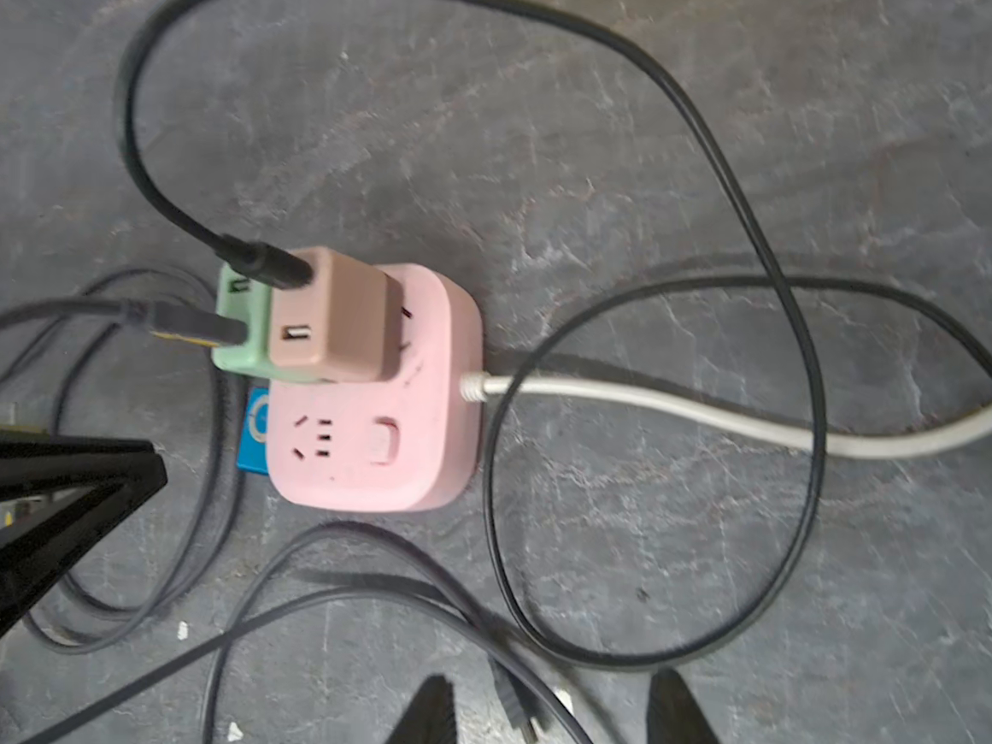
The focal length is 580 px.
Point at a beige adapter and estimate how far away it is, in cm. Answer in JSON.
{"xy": [337, 321], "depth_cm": 20.3}
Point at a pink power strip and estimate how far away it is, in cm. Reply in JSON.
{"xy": [371, 446], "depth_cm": 22.8}
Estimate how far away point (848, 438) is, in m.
0.193
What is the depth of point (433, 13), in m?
0.300
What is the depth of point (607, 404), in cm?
23.0
